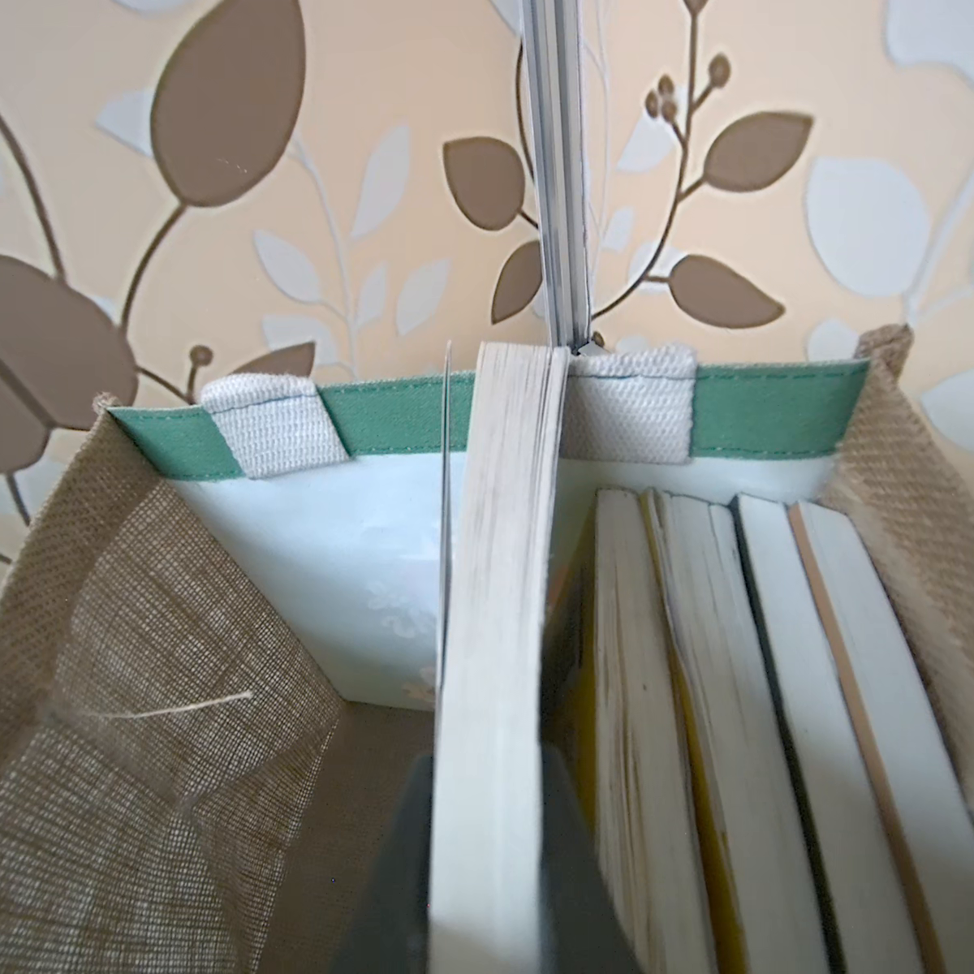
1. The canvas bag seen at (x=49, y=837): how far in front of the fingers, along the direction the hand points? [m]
About 0.046 meters
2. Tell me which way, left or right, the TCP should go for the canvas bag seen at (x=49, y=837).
Left
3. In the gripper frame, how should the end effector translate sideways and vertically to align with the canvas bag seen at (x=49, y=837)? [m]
0.138 meters to the left, 0.089 meters down
